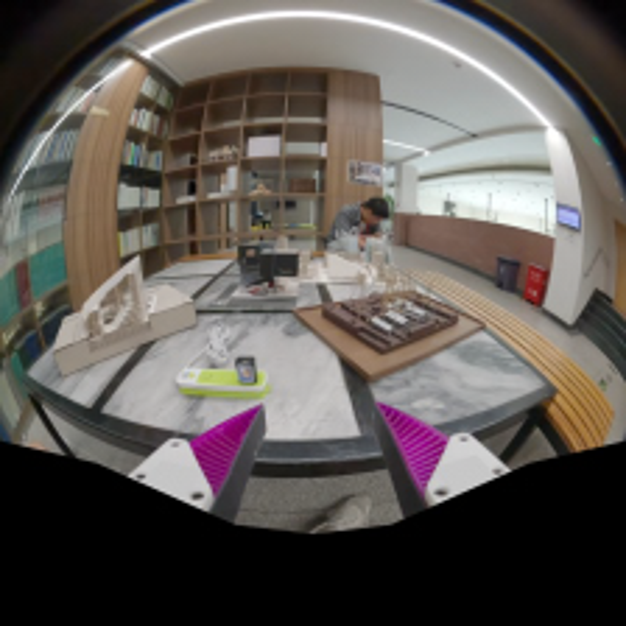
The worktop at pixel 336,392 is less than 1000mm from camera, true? yes
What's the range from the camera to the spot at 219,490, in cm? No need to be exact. ~7cm
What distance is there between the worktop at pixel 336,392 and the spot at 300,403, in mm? ~82mm
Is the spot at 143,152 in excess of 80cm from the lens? yes
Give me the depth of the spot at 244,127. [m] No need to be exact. ~2.33m
